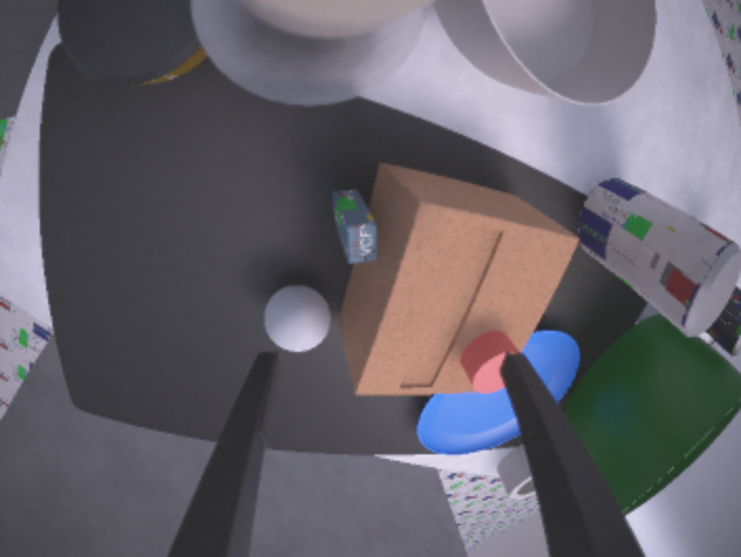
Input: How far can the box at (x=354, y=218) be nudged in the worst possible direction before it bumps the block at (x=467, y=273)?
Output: 0.5 centimeters
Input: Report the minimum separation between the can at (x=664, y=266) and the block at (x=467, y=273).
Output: 6.4 centimeters
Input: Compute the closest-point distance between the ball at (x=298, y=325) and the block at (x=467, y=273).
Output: 1.1 centimeters
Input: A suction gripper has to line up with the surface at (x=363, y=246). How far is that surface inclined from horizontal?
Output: 1 degree
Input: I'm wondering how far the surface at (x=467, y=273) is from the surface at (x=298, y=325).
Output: 9.3 centimeters
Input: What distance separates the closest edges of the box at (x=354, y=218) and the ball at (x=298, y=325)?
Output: 3.8 centimeters
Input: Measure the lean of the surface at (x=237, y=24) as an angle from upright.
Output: 24 degrees
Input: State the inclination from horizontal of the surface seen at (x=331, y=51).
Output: 66 degrees
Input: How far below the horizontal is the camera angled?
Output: 56 degrees
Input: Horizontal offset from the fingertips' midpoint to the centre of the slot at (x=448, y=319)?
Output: 4.4 centimeters
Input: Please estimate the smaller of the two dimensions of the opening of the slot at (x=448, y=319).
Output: 2.0 centimeters
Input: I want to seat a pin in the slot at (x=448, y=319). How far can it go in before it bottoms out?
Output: 0.3 centimeters
